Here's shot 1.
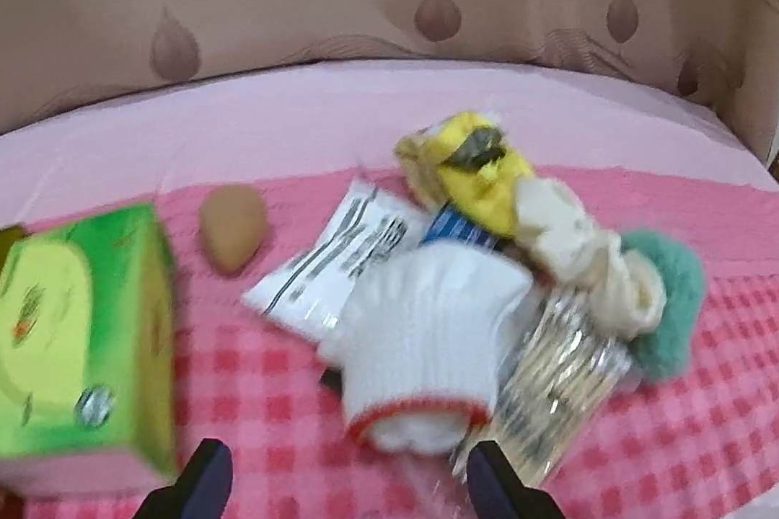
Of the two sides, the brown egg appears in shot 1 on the left.
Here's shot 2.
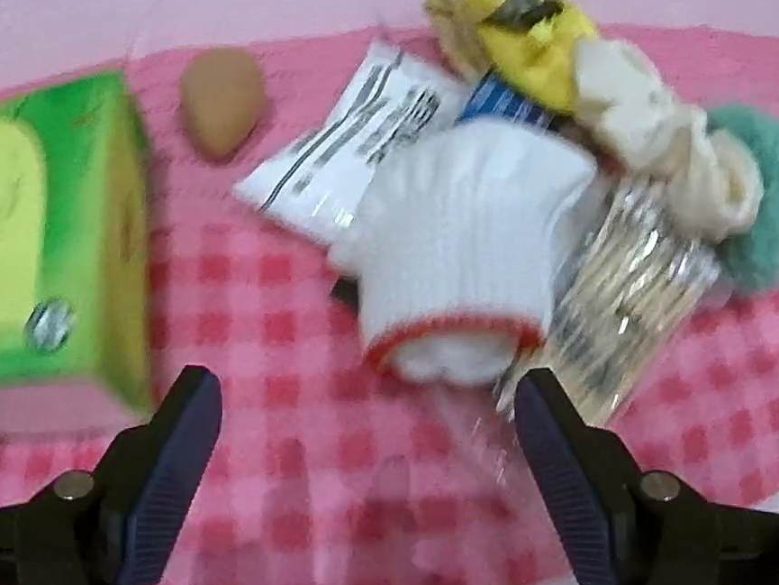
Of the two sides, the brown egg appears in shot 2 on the left.
